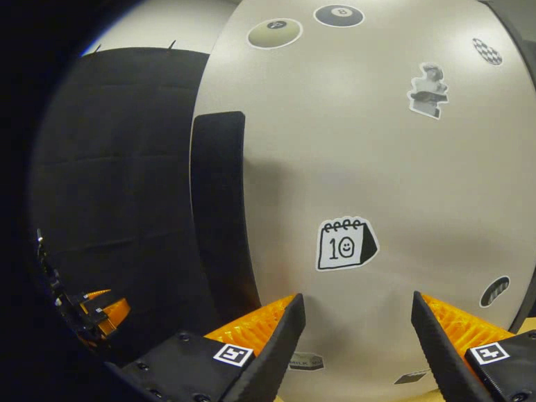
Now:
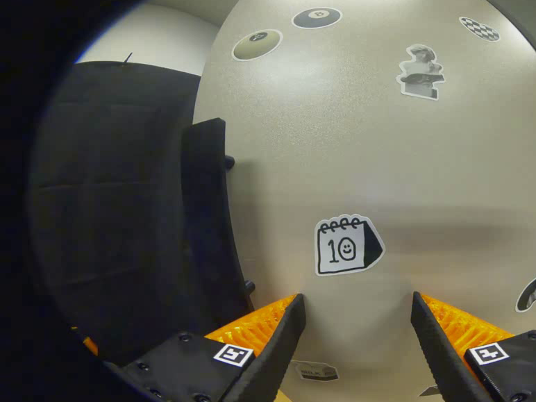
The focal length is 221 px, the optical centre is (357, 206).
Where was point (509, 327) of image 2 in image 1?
hidden
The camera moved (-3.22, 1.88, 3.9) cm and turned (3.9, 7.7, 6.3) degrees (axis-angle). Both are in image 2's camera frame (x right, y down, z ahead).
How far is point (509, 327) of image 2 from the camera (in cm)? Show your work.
Same point in image 1: hidden, so can't triangulate
Estimated depth ≈ 15.1 cm
